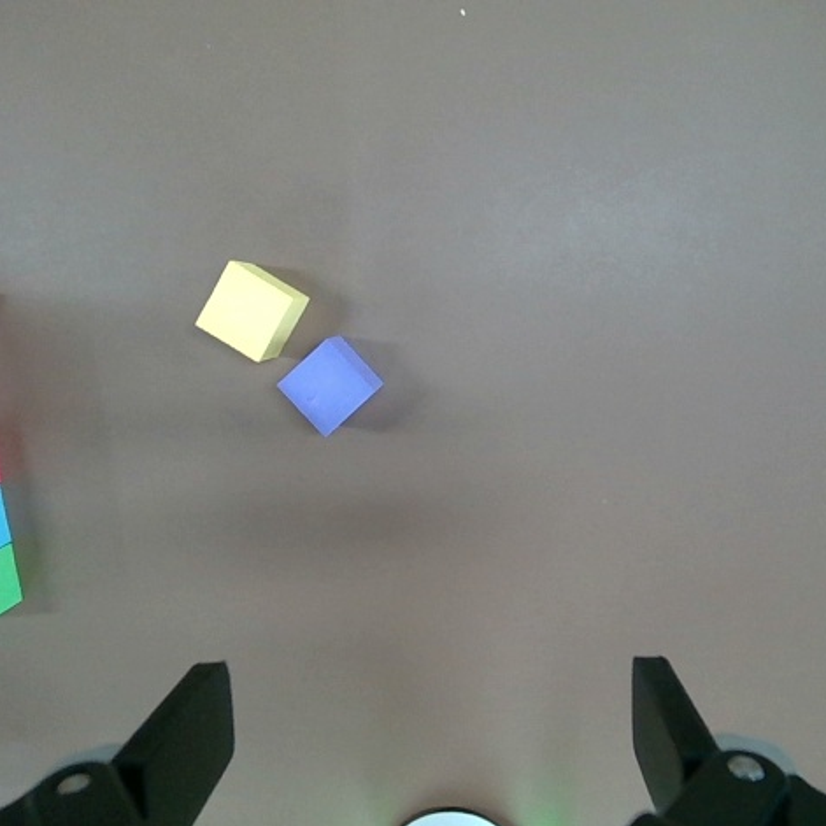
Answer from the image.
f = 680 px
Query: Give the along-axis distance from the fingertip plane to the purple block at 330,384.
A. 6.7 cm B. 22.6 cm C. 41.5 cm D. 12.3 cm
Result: C
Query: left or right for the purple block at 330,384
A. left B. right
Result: A
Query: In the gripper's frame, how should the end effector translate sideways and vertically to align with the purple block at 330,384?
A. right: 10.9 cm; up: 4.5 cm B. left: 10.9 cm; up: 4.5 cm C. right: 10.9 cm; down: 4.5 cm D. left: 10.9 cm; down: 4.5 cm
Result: B
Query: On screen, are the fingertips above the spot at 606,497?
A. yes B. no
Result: B
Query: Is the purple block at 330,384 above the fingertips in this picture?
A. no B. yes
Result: B
